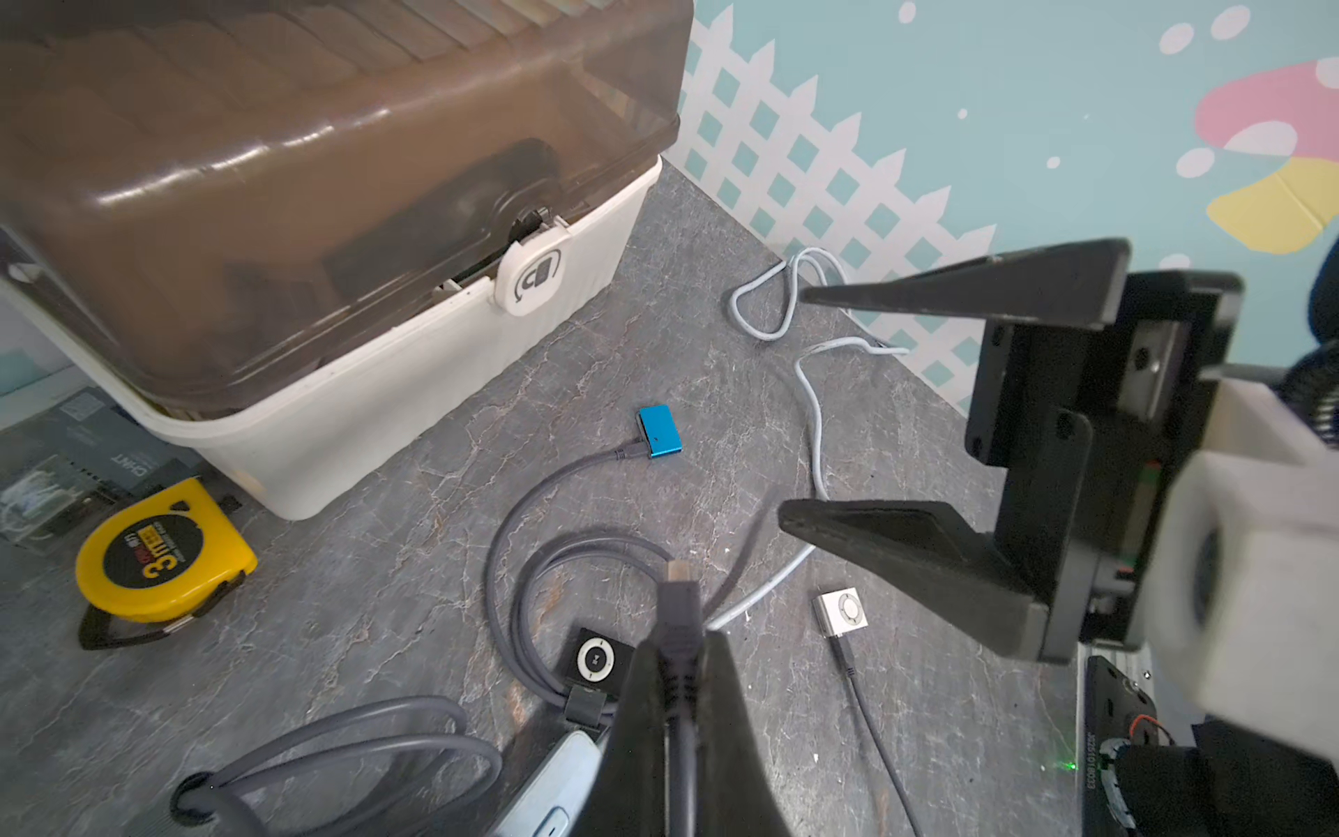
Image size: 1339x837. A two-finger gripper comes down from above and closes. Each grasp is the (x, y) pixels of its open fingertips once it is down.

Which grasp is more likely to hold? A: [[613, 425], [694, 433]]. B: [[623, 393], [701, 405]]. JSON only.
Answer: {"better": "A", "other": "misses"}

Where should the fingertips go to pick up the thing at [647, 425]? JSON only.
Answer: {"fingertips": [[633, 404], [656, 472]]}

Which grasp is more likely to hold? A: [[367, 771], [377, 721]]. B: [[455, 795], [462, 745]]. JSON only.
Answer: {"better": "A", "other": "slips"}

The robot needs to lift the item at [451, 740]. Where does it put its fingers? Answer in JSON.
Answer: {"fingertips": [[395, 784], [414, 702]]}

